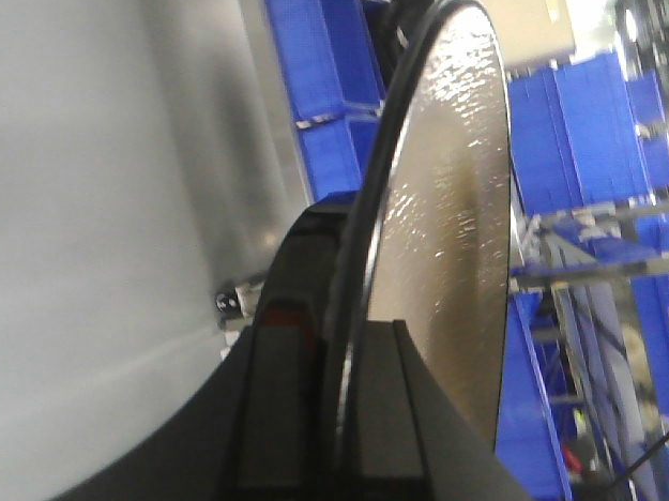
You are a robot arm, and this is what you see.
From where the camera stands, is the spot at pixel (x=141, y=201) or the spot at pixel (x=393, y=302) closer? the spot at pixel (x=393, y=302)
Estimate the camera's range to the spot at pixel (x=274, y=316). 0.11 m
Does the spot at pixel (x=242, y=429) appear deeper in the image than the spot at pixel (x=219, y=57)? no
